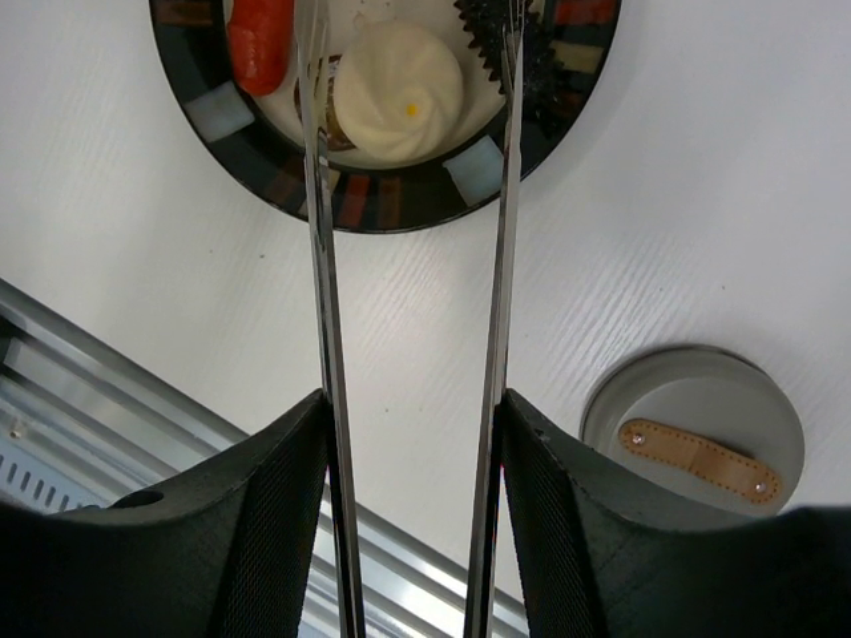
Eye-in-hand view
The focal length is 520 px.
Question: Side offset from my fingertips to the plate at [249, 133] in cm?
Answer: left: 8.6 centimetres

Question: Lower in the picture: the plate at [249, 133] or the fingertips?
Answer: the fingertips

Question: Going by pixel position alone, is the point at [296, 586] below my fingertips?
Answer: yes

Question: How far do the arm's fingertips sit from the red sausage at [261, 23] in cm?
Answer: 19.9 centimetres

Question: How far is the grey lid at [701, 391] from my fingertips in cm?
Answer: 17.8 centimetres

